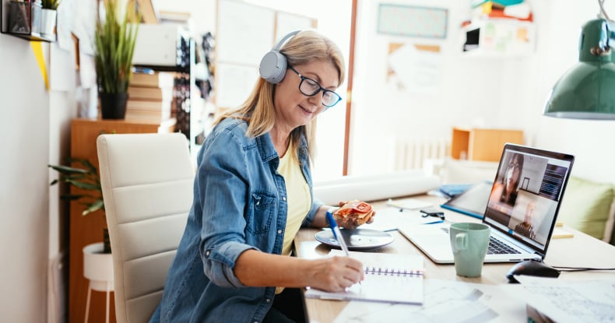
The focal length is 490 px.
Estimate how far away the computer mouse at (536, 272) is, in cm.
100.3
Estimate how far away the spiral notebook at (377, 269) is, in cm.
97.8
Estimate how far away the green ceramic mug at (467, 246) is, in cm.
101.3
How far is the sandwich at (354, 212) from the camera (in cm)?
136.5
